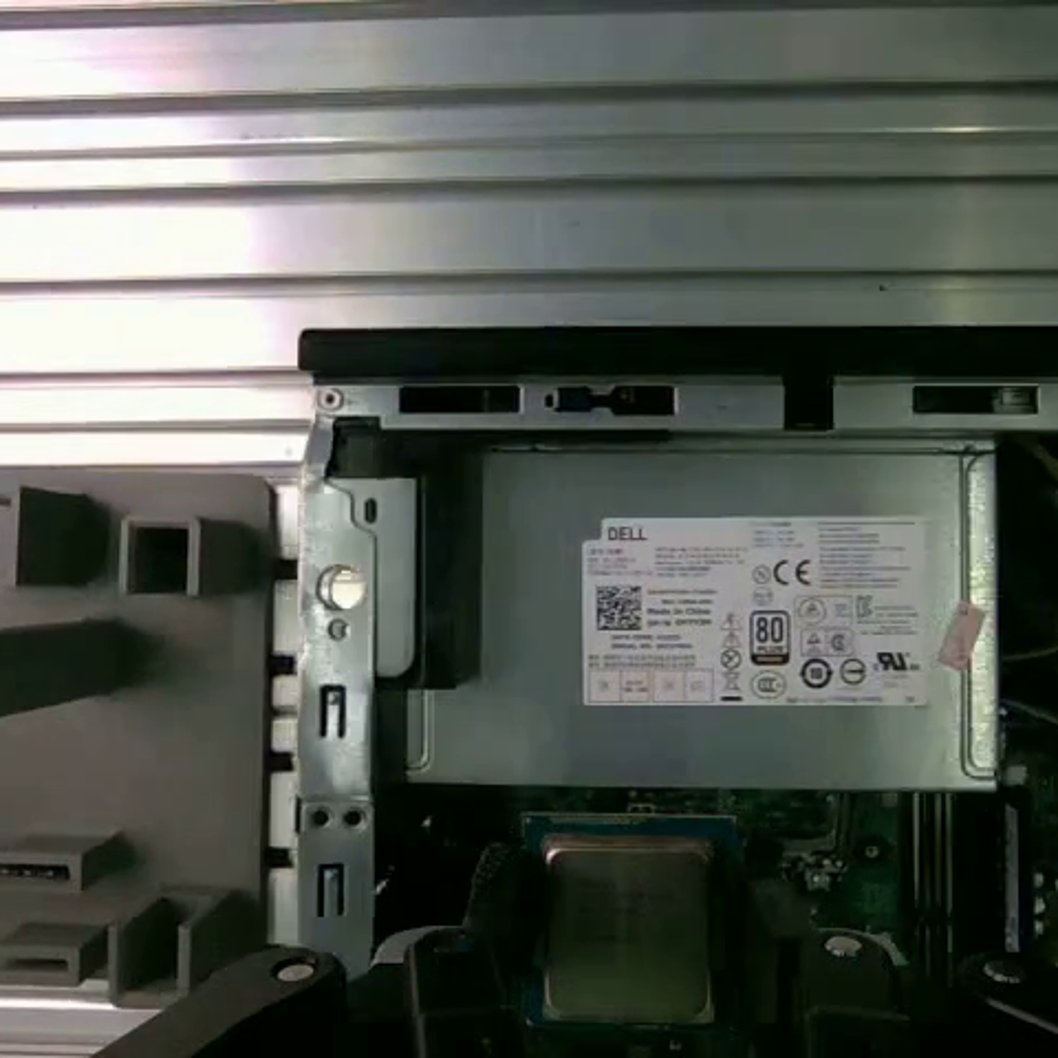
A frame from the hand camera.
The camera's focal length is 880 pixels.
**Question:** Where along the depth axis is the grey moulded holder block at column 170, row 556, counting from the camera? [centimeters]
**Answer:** 34.2 cm

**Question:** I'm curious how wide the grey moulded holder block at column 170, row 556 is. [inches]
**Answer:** 1.1 in

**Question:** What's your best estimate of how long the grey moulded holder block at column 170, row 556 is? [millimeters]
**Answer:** 55 mm

